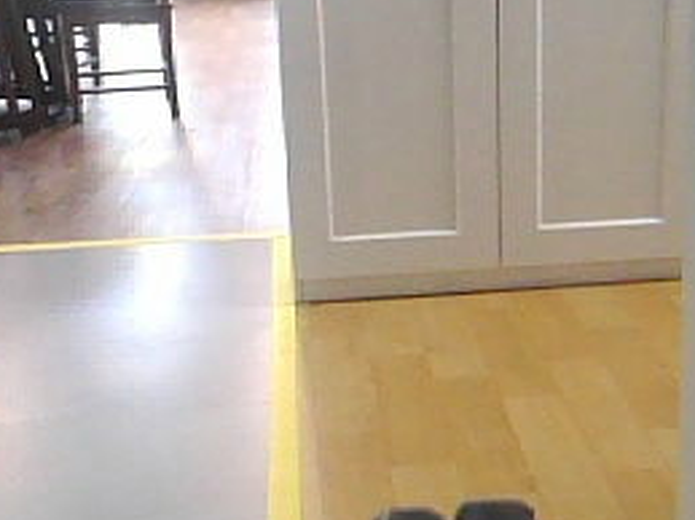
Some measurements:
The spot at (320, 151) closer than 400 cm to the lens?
Yes
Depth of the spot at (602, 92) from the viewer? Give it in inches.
103.5 in or so.
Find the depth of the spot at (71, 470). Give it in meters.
The camera is 2.143 m from the spot at (71, 470).
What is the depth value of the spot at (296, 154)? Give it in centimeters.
It's 264.4 cm away.
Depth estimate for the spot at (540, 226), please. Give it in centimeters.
The spot at (540, 226) sits about 268.9 cm away.
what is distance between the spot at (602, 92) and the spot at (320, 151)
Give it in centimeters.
Around 58.5 cm.
